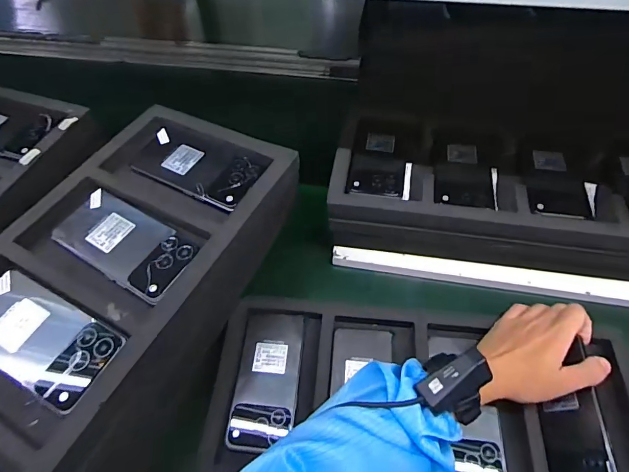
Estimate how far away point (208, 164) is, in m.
0.453
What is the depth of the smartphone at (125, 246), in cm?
40.7
